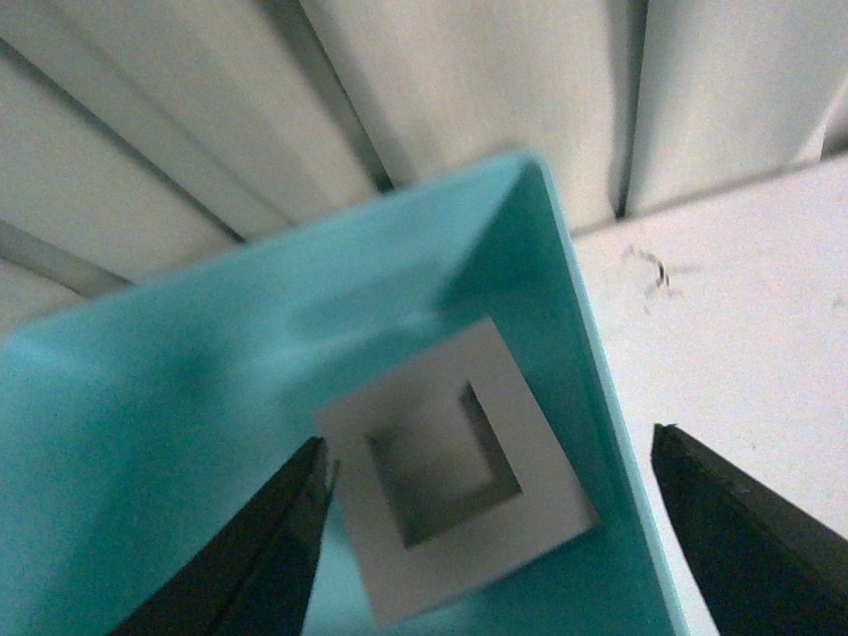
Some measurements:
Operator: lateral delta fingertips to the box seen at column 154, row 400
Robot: Around 0.198 metres to the left.
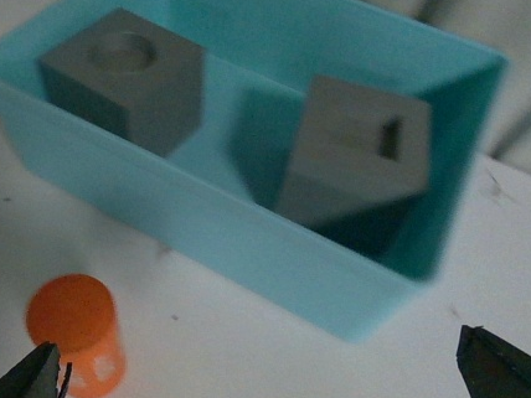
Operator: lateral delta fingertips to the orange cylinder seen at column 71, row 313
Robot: Around 0.074 metres to the left.
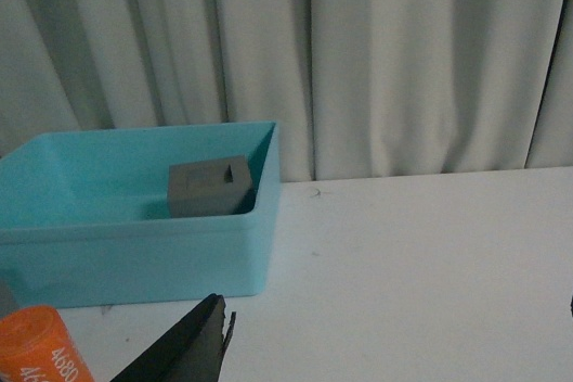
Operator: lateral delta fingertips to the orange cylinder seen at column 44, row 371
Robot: Around 0.221 metres to the left.
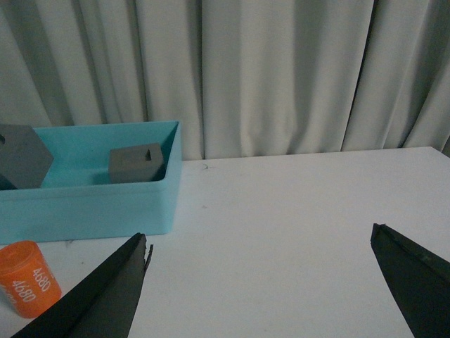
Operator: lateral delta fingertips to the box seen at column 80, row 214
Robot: Around 0.218 metres to the left.
